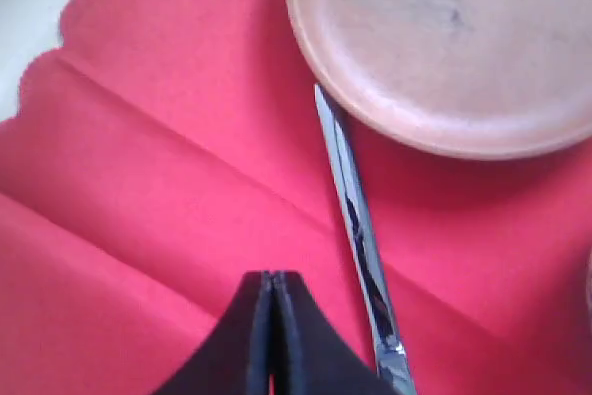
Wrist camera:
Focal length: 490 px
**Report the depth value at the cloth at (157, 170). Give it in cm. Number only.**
20.5

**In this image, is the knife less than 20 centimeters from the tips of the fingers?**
Yep

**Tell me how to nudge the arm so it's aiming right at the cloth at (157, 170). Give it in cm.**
4.8 left; 0.2 up

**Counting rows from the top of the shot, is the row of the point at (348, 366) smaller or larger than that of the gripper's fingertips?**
Larger

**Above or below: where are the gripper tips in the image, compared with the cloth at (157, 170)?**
Below

